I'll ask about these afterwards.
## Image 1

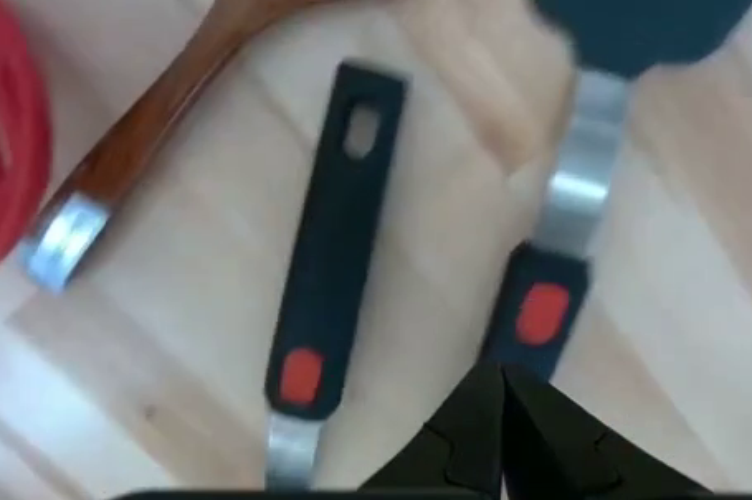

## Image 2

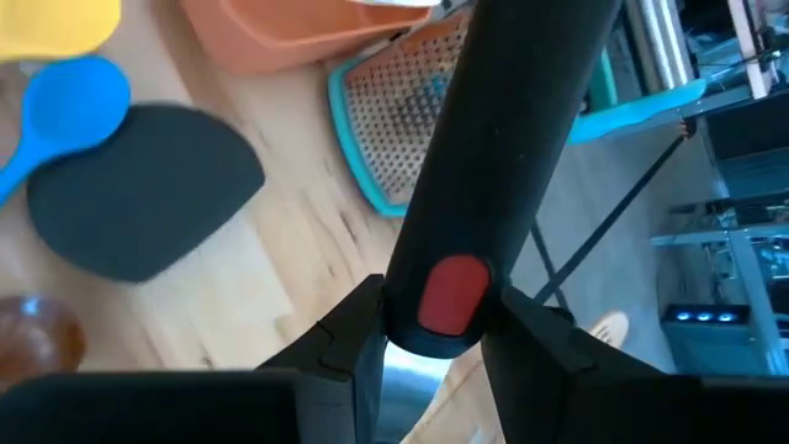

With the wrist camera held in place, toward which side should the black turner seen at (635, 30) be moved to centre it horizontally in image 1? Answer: Left
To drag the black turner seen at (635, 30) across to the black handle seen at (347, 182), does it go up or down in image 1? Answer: Down
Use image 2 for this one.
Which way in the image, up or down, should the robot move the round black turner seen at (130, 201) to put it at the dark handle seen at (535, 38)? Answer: Up
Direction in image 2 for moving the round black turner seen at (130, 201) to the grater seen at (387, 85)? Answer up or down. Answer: Up
